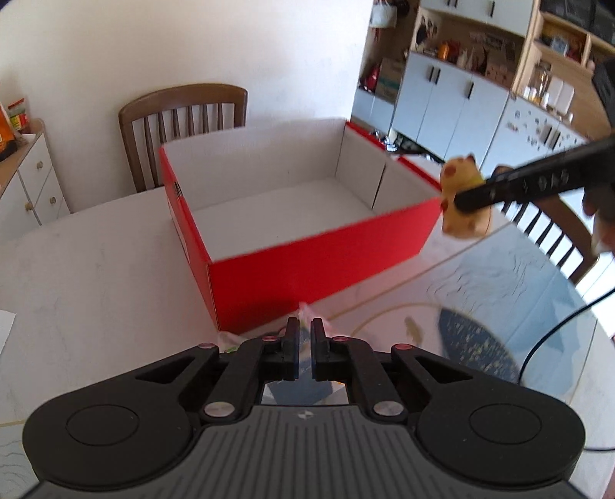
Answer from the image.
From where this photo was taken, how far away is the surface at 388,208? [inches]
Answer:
16 inches.
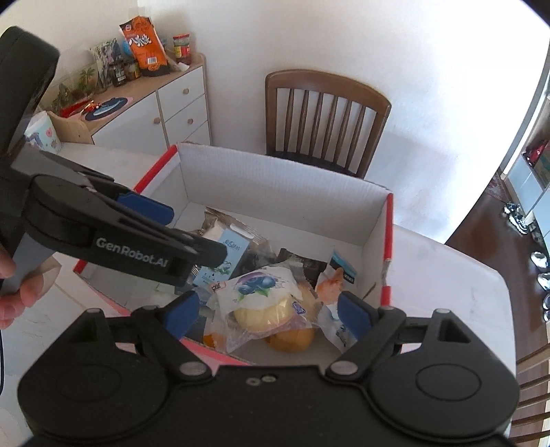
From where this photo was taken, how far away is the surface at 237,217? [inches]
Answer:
15 inches.
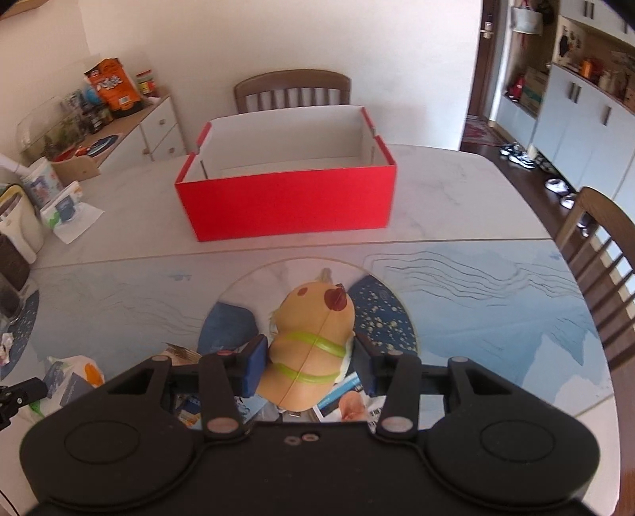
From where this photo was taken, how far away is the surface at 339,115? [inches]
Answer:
18 inches.
